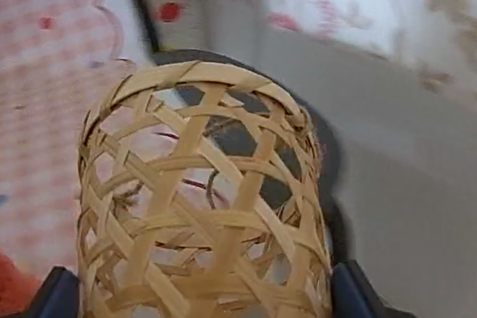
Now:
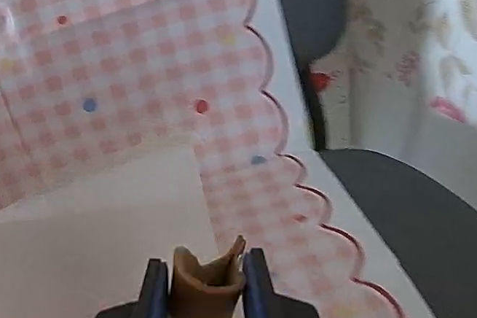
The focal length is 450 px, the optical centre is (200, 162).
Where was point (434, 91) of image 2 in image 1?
[271, 7]
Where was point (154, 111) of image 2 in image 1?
[8, 30]
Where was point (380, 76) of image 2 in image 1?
[226, 0]
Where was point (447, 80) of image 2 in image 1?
out of view
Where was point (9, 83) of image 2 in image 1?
out of view
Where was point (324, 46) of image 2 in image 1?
out of view
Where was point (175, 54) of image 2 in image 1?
out of view
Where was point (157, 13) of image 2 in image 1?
out of view
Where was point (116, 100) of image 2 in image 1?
out of view
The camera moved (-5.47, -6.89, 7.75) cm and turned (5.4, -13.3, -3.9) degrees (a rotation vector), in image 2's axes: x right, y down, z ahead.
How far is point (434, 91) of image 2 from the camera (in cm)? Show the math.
Same point in image 1: (271, 7)
Lens distortion: too large to triangulate
Estimated depth ~ 60.0 cm
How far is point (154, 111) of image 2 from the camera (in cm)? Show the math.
Same point in image 1: (8, 30)
Lens distortion: too large to triangulate
Estimated depth ~ 47.0 cm
